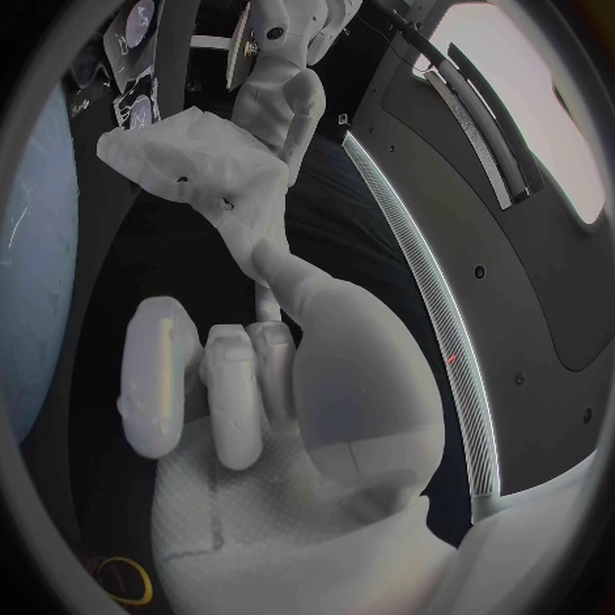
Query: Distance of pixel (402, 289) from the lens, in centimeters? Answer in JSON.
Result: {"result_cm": 118.1}
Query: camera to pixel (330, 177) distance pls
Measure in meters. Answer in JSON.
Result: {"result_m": 1.536}
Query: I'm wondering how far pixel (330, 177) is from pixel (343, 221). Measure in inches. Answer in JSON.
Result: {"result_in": 23.3}
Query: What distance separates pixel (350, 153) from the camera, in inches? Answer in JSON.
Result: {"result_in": 87.1}
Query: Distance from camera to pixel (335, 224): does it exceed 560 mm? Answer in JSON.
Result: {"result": true}
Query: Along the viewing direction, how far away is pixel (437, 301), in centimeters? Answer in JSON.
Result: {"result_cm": 115.2}
